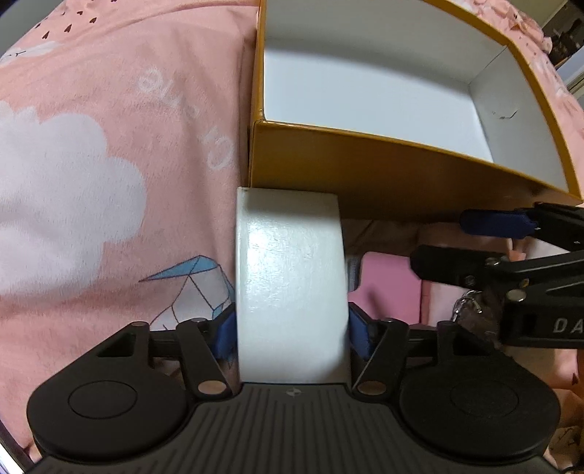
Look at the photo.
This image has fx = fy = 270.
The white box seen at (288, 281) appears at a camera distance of thirteen centimetres.
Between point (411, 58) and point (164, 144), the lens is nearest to point (164, 144).
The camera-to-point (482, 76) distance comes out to twenty-three centimetres.
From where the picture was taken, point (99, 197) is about ten centimetres away.
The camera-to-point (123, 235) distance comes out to ten centimetres.
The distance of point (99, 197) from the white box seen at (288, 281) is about ten centimetres.
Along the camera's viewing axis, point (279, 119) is nineteen centimetres out.
